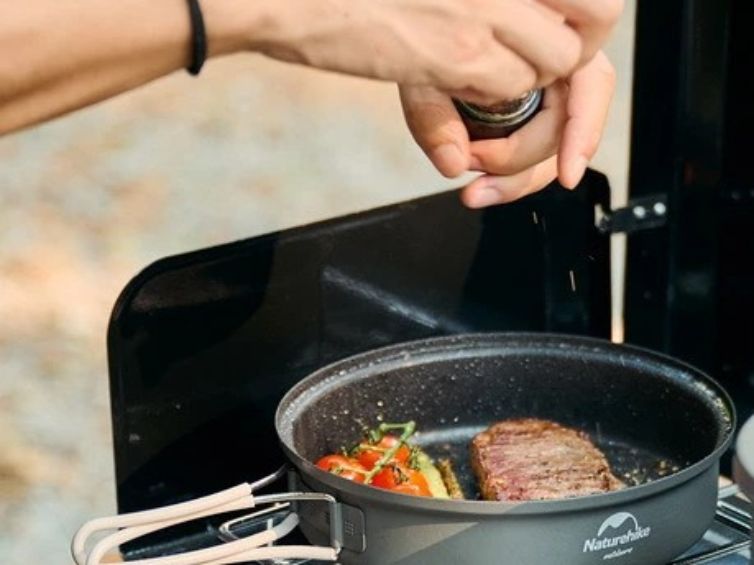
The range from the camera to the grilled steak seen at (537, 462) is 146 cm.
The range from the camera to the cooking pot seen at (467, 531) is 132 cm.
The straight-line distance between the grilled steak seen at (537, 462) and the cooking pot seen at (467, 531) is 14 cm.
